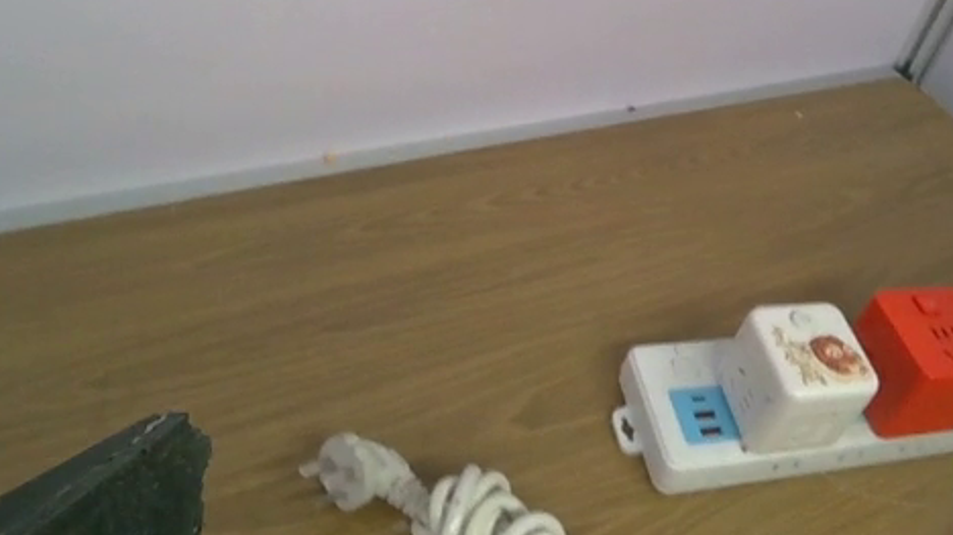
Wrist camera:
Operator: Are my finger tips less than 50 cm off from the white cube seen at (795, 373)? Return a boolean.
Robot: true
